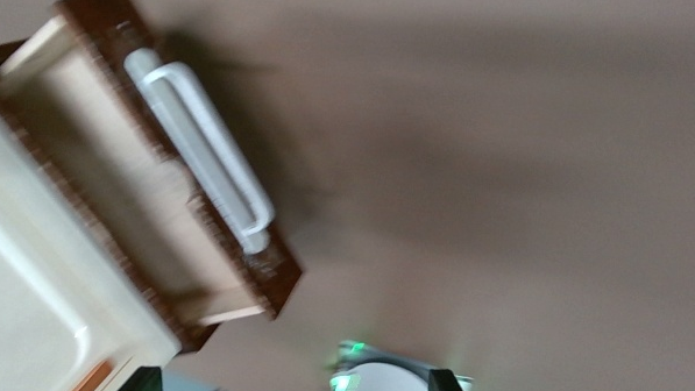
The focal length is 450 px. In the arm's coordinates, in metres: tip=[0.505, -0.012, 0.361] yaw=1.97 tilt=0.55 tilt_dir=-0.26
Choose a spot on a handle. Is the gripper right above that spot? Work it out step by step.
Handle: pixel (171, 89)
Where the gripper would land: (439, 66)
Offset right in the picture ≈ -0.207 m
Offset up in the picture ≈ 0.004 m
Picture right, in the arm's axes = (cos(yaw), sin(yaw)) = (cos(1.97), sin(1.97)) = (-0.389, 0.921)
Picture up, in the arm's axes = (-sin(yaw), cos(yaw)) = (-0.921, -0.389)
Move = offset right * picture right + offset up * picture up = -0.207 * (-0.389, 0.921) + 0.004 * (-0.921, -0.389) = (0.077, -0.192) m
New position = tip + move = (0.505, -0.012) + (0.077, -0.192) = (0.582, -0.204) m
Length of the move = sqrt(0.077^2 + (-0.192)^2) = 0.207 m
Lined up (within 0.02 m)? 0.207 >= 0.02, so no
